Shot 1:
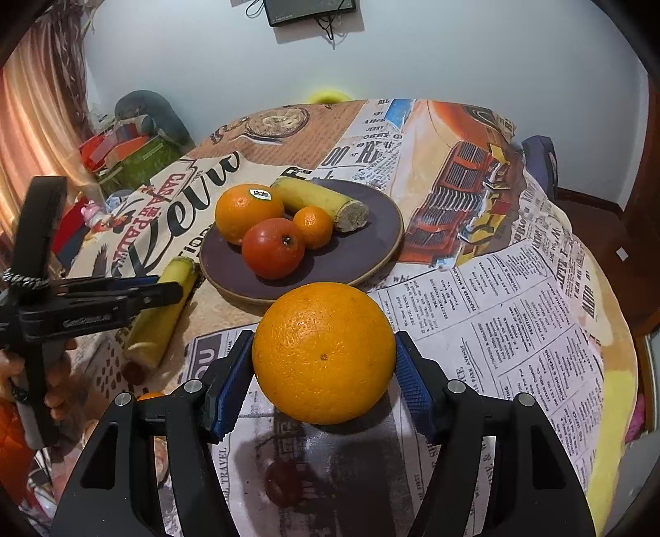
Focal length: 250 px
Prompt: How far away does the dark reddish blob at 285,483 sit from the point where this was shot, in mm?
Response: 106

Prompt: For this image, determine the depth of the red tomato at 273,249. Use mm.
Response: 178

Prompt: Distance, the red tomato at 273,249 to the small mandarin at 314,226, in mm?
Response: 44

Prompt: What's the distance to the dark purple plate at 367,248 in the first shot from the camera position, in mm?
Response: 208

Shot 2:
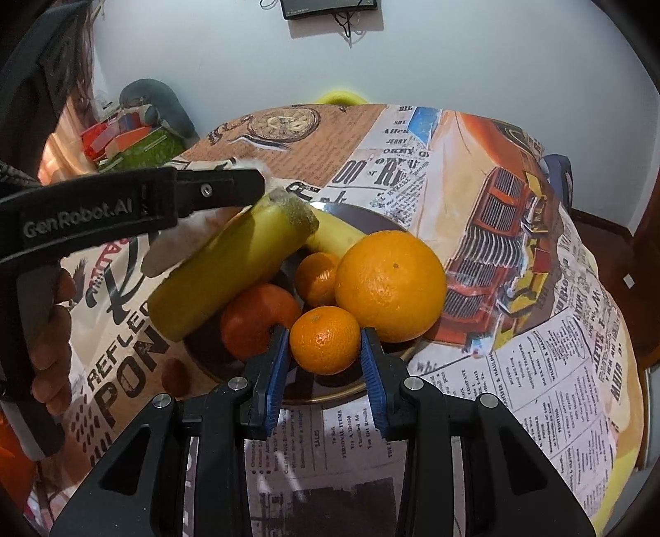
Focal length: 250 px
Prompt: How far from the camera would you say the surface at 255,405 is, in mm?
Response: 69

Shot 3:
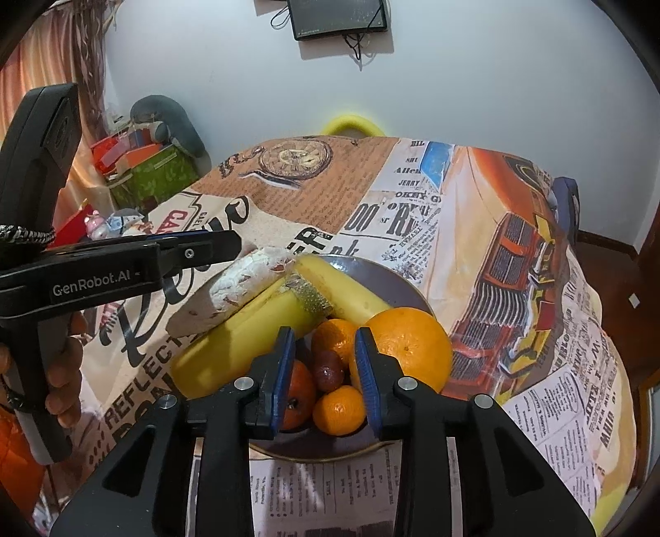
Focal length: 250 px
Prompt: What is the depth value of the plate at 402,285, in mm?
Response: 221

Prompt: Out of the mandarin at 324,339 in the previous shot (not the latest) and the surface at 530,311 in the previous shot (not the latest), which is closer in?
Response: mandarin at 324,339 in the previous shot (not the latest)

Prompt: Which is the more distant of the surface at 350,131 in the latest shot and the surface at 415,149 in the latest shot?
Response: surface at 350,131 in the latest shot

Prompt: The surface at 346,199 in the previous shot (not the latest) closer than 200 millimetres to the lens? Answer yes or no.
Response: no

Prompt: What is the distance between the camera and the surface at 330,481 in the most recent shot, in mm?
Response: 121

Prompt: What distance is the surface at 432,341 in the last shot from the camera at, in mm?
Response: 129

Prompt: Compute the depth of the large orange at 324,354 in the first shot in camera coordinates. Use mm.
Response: 90

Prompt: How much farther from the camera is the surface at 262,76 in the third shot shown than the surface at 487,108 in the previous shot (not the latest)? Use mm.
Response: 153

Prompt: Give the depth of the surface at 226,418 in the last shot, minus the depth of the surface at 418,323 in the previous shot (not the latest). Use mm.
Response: -60

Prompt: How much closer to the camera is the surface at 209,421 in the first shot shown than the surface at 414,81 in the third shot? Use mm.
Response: 743

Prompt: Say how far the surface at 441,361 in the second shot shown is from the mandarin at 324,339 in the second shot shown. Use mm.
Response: 82

